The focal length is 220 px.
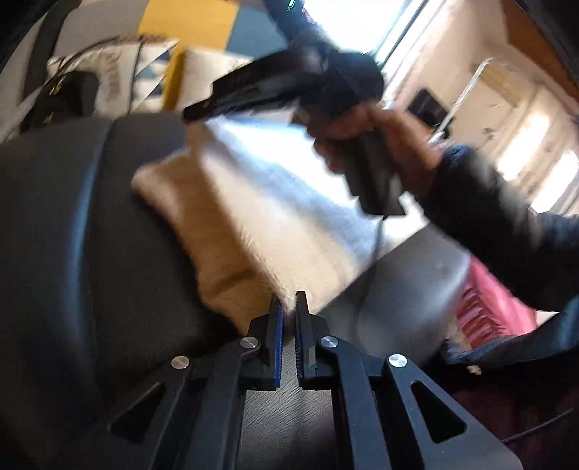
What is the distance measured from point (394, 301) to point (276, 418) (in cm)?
19.9

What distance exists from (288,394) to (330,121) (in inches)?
7.72

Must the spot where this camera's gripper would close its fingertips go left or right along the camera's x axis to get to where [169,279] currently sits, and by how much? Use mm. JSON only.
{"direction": "left", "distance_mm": 90}

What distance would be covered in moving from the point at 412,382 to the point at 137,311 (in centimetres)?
16.3

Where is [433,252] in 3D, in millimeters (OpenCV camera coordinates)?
(306, 27, 386)

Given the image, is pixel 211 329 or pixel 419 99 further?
pixel 419 99

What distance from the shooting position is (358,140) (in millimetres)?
137

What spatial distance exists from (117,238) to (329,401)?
0.219m

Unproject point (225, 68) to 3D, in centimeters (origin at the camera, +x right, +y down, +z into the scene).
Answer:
(-21.8, -62.2, 60.2)

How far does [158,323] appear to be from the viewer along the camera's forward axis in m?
0.128

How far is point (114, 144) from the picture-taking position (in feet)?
0.679

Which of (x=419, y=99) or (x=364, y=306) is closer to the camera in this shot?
(x=364, y=306)

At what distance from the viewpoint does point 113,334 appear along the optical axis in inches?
4.17

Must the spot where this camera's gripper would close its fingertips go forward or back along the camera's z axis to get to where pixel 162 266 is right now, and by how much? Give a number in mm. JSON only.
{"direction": "forward", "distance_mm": 25}

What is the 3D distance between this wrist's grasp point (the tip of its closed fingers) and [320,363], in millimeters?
62

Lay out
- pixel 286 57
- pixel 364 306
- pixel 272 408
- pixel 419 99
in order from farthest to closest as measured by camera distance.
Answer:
pixel 419 99 → pixel 364 306 → pixel 272 408 → pixel 286 57

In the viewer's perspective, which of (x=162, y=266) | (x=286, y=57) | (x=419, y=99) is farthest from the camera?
(x=419, y=99)

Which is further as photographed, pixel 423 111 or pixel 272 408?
pixel 423 111

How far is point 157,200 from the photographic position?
17.9cm

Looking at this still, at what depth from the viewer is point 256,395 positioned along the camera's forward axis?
0.413 feet

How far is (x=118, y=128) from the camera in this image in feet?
0.752

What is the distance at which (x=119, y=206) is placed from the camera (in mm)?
165

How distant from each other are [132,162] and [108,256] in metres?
0.132

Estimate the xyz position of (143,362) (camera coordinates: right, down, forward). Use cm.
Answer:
(-9.3, 8.0, 10.6)

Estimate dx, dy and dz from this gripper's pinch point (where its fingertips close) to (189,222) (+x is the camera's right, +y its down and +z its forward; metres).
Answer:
(-0.083, -0.050, 0.047)

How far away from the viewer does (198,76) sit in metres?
0.572
